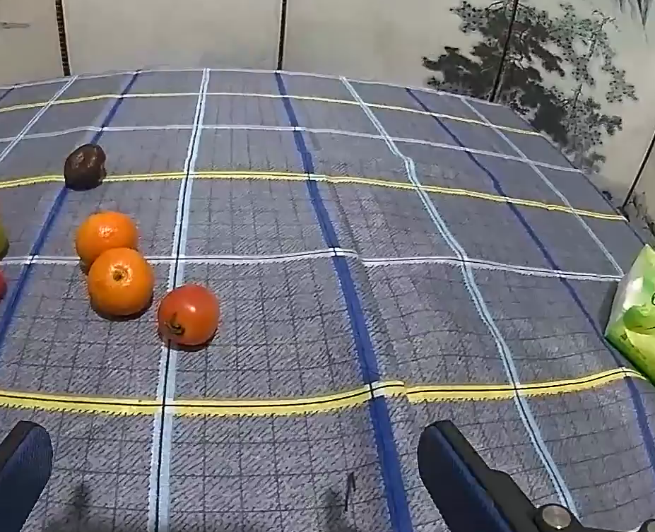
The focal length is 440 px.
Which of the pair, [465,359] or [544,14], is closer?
[465,359]

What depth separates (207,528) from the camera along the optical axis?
153mm

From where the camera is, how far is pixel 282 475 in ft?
0.59

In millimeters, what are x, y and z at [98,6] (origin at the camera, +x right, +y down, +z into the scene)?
(-460, -586, 733)

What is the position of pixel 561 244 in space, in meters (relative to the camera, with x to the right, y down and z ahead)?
(0.231, -0.024, 0.383)

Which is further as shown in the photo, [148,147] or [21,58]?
[21,58]

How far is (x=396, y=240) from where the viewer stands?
1.087ft

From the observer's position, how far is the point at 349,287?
272 millimetres

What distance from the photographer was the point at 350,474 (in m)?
0.18

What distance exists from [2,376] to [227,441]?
129mm

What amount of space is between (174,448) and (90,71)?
96.6 cm

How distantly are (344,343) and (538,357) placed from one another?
0.454ft

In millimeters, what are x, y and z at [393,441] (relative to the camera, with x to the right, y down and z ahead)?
(34, 81, 194)

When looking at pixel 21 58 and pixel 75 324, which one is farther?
pixel 21 58

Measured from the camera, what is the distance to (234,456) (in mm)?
181

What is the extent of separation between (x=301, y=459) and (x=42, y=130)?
17.65 inches

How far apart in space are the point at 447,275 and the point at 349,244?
2.96 inches

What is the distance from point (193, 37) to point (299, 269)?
80.3 centimetres

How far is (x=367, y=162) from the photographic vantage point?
0.42 metres

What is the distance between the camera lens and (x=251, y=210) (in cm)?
32.9

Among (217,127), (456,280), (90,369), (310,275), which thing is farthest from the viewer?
(217,127)

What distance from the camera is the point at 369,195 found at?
37.6 cm

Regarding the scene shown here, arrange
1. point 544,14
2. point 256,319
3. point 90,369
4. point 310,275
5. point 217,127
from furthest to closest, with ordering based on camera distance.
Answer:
point 544,14 > point 217,127 > point 310,275 > point 256,319 > point 90,369
